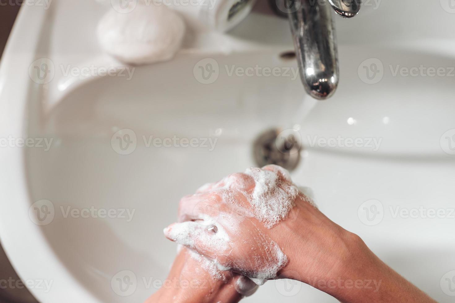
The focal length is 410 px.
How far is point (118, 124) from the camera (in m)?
0.49
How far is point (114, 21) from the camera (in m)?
0.43
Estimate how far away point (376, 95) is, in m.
0.48
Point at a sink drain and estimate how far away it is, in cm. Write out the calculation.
Pixel: (278, 148)
Edge pixels: (253, 150), (301, 146)
Size in the image = sqrt((301 - 253)^2 + (150 - 146)^2) = 48 px
Actual size: about 6.2 cm
Distance = focal length * actual size / size in the image = 410 * 6.2 / 48 = 53.0 cm
